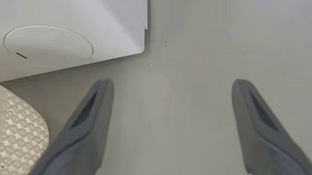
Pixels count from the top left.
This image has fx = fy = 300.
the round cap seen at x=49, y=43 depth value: 37 cm
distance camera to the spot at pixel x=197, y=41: 40 cm
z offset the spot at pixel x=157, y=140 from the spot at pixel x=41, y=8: 8 cm
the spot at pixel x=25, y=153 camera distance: 36 cm
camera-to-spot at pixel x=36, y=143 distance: 38 cm
